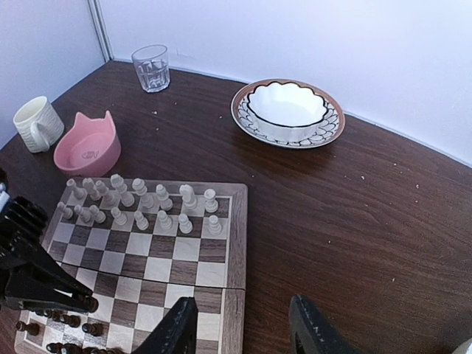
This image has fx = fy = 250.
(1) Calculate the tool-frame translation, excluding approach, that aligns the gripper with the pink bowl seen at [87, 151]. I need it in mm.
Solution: Left 284 millimetres / down 36 millimetres.
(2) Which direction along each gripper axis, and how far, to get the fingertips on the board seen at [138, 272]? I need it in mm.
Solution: Left 119 millimetres / down 120 millimetres / forward 129 millimetres.
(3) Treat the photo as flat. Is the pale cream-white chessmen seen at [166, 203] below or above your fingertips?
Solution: Above.
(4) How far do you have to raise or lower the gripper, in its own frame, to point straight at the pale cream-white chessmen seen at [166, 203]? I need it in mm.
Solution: Down 69 millimetres.
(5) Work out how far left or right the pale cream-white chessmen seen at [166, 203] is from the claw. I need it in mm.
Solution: Left 95 millimetres.
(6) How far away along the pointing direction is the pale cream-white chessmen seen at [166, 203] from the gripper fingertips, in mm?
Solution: 204 millimetres.
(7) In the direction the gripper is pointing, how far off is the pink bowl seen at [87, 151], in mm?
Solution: 324 millimetres.
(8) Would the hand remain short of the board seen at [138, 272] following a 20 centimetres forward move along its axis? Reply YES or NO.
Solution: NO.
